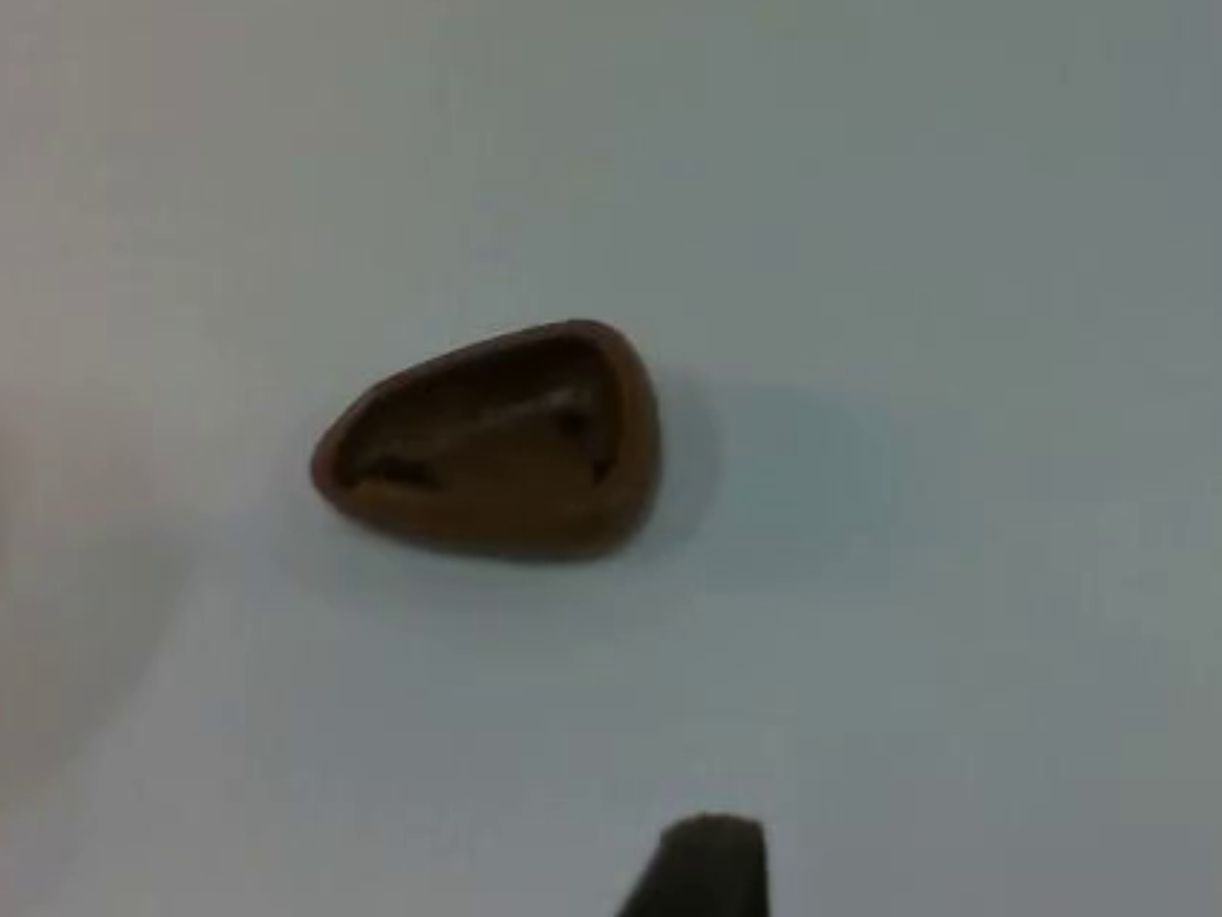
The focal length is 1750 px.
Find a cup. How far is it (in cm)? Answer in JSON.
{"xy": [491, 442], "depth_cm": 50.5}
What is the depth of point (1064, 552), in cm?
48.0
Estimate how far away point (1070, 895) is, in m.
0.41
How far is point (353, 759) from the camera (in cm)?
44.7
